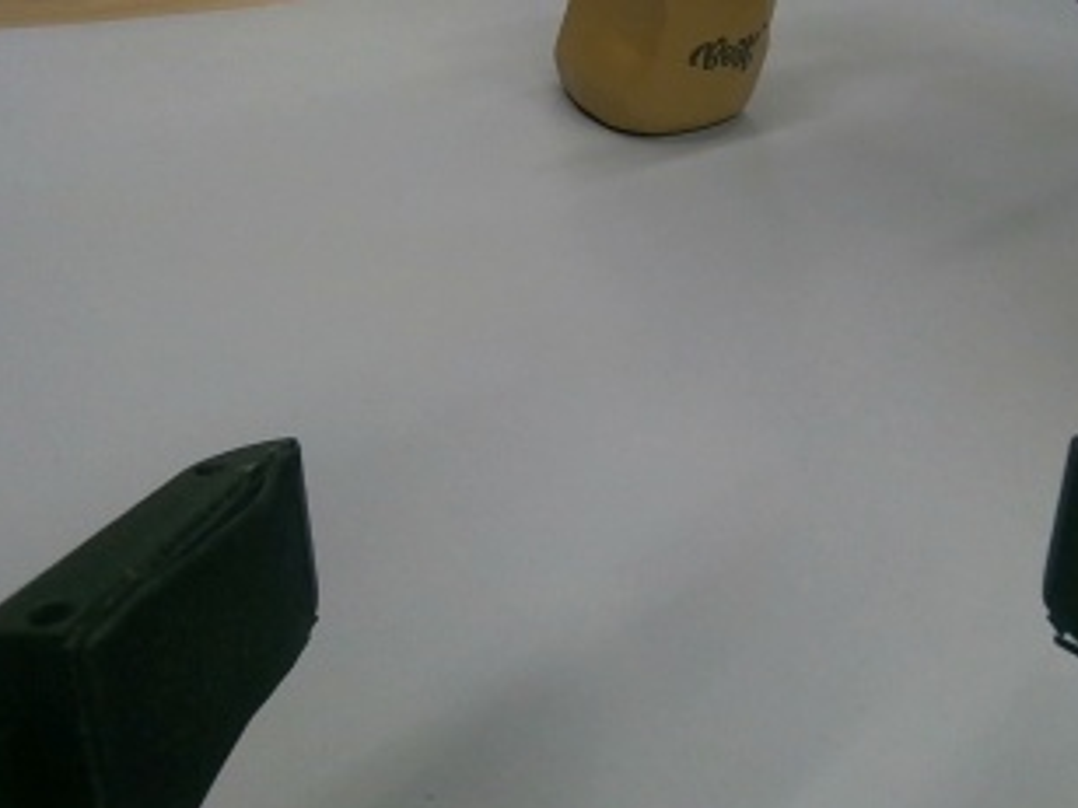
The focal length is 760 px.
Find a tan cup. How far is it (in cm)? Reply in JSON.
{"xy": [656, 57], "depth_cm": 27.6}
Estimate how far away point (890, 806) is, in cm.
13.4
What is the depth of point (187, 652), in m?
0.065
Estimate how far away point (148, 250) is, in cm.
21.3
